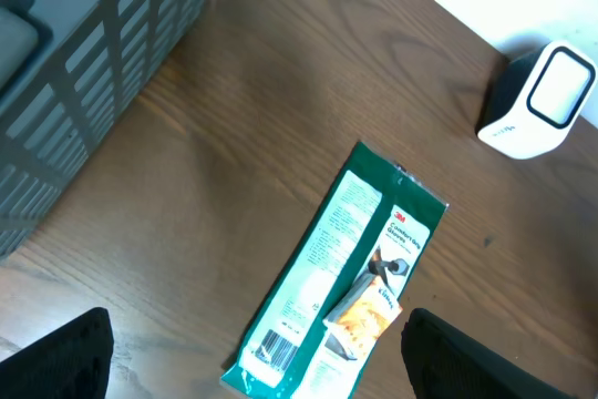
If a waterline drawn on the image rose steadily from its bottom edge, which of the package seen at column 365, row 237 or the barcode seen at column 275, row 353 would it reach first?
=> The barcode
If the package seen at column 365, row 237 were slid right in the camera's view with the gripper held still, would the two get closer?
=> No
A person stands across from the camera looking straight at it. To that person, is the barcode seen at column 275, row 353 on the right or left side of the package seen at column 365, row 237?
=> Right
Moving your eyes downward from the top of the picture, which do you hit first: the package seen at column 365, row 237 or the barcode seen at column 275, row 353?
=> The package
